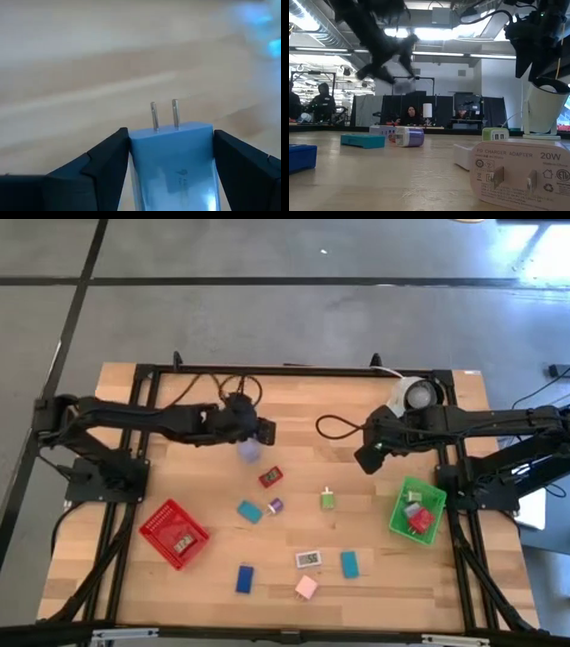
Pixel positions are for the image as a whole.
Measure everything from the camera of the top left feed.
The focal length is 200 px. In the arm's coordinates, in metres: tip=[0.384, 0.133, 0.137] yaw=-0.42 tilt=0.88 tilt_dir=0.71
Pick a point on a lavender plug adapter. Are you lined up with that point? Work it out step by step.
Lavender plug adapter: pixel (172, 159)
Going straight down, the gripper lands at: (170, 137)
Error right in the picture: about -0.004 m
Error up in the picture: about -0.013 m
Picture right, in the arm's axes = (cos(yaw), sin(yaw)) = (cos(-0.42), sin(-0.42)) = (0.913, -0.408)
Picture up, in the arm's axes = (-sin(yaw), cos(yaw)) = (0.408, 0.913)
Move = error right * picture right + error up * picture up = -0.004 * (0.913, -0.408) + (-0.013) * (0.408, 0.913) = (-0.009, -0.010) m
New position = tip + move = (0.384, 0.133) + (-0.009, -0.010) = (0.375, 0.123) m
Distance to move = sqrt((-0.009)^2 + (-0.010)^2) = 0.013 m
Lined up (within 0.02 m)? 0.013 < 0.02, so yes
